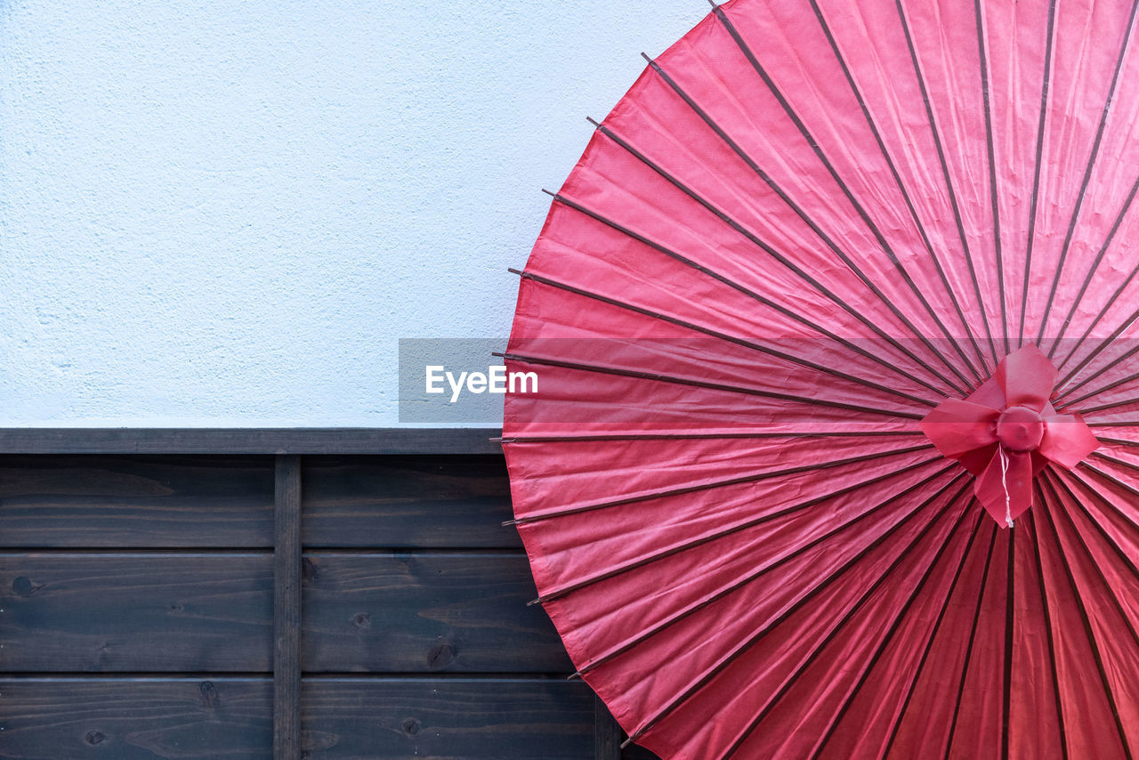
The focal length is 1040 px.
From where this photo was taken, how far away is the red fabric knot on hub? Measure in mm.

Around 838 mm.

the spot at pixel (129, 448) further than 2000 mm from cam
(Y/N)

N.

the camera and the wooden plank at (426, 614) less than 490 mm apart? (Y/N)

N.

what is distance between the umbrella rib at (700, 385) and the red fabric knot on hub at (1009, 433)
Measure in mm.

Around 281 mm.

